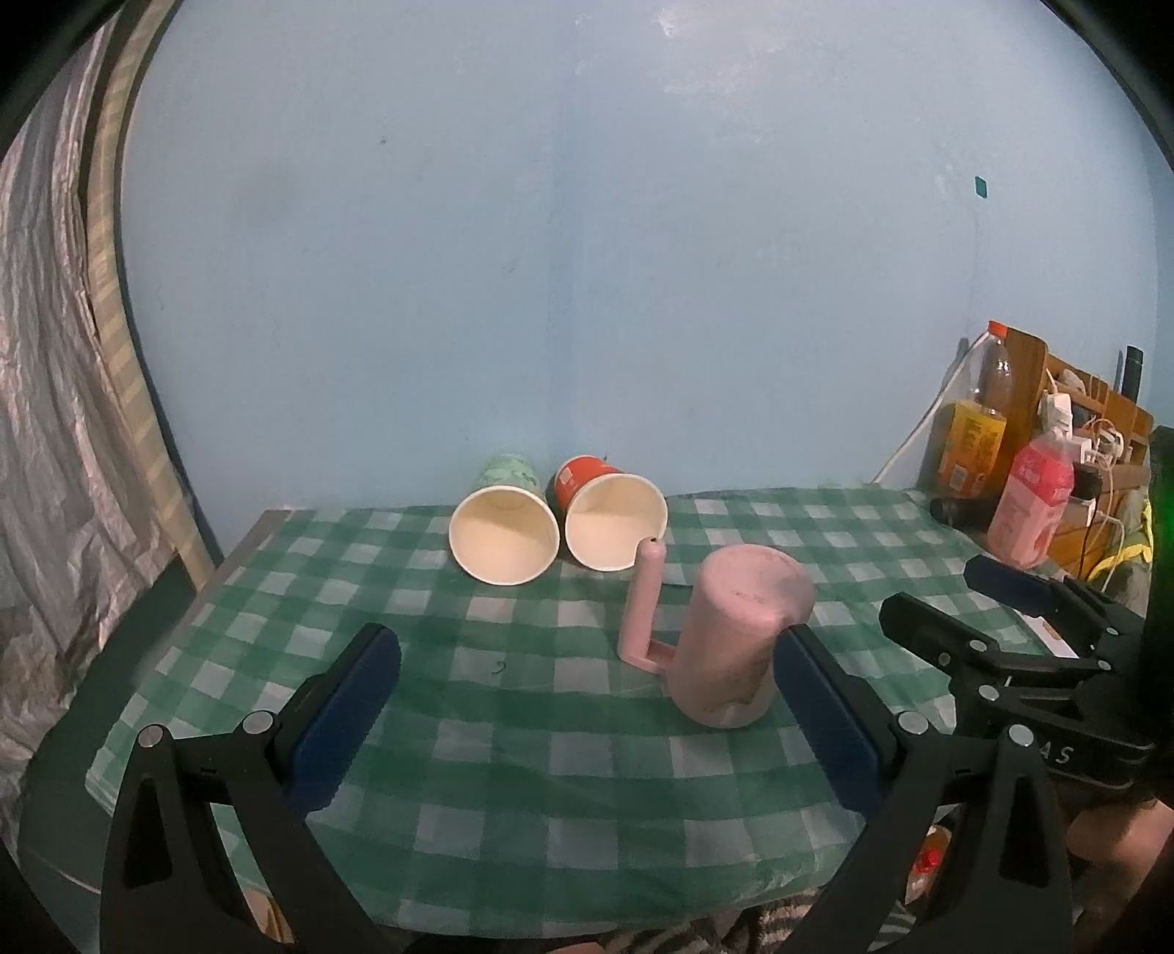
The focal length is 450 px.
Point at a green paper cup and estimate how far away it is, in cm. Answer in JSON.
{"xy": [503, 531], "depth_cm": 39.9}
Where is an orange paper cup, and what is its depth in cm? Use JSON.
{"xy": [609, 508], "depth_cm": 40.9}
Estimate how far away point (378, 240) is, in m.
0.353
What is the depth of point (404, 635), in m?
0.310
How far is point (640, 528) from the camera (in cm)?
40.6
